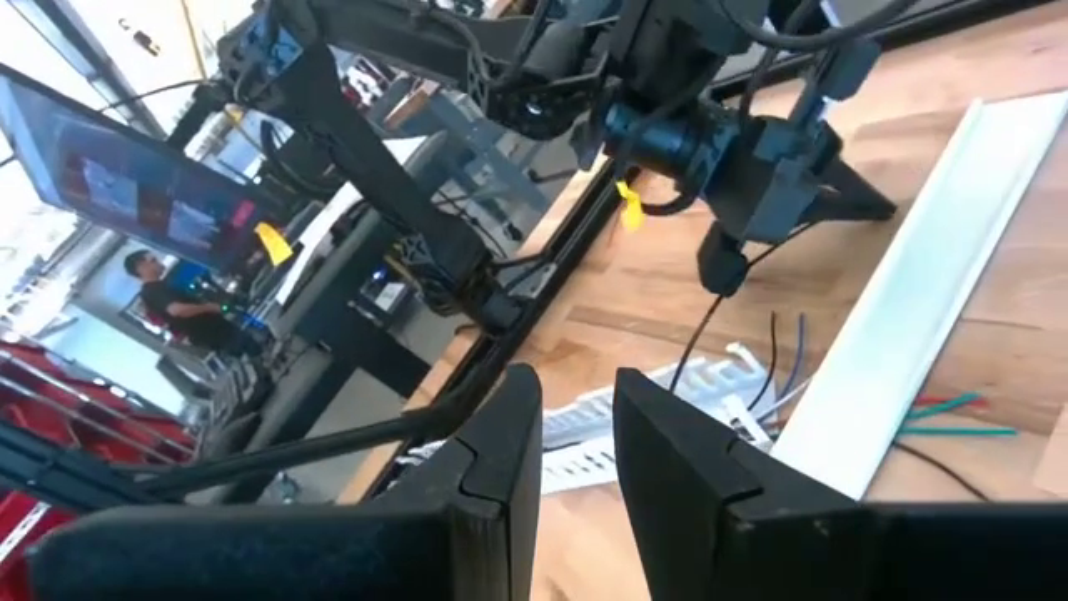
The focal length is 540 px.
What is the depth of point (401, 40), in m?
0.39
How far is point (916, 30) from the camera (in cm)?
46.4
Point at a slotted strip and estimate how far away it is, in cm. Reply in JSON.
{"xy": [579, 463], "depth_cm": 40.2}
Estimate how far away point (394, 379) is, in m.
0.96
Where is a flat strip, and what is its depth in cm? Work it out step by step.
Pixel: (911, 309)
Edge pixels: (885, 255), (967, 300)
Span in the image = sqrt((967 - 885)^2 + (300 - 255)^2) = 94 px
Actual span ≈ 5.9 cm
Depth = focal length * actual span / span in the image = 540 * 5.9 / 94 = 33.9 cm
